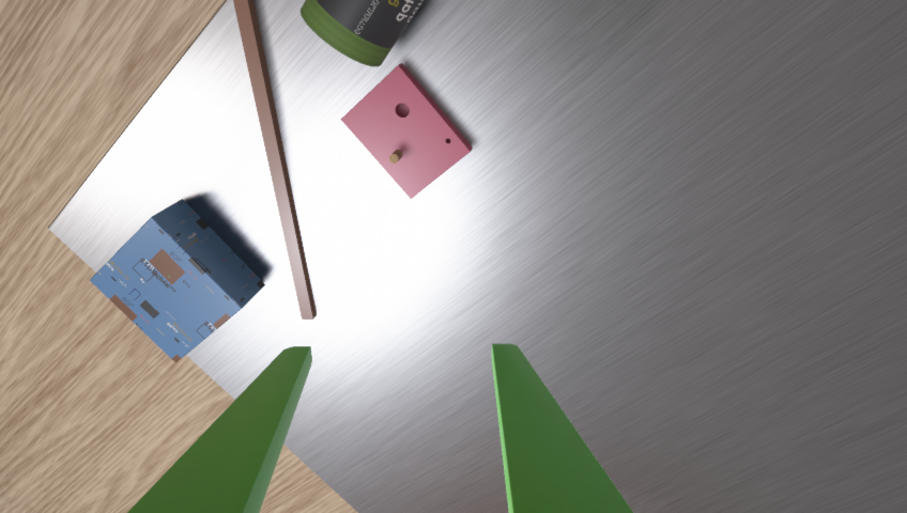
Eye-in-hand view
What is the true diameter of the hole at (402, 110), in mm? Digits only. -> 11
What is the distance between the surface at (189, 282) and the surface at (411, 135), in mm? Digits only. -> 218
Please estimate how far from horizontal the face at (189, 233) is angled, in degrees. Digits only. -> 90
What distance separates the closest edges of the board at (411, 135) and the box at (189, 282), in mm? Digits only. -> 160
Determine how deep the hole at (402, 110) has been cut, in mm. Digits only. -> 7
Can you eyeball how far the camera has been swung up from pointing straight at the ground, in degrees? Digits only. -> 27
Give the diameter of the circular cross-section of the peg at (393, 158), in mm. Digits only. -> 7
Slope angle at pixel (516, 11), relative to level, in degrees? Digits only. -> 0
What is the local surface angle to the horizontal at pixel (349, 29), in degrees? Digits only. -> 16
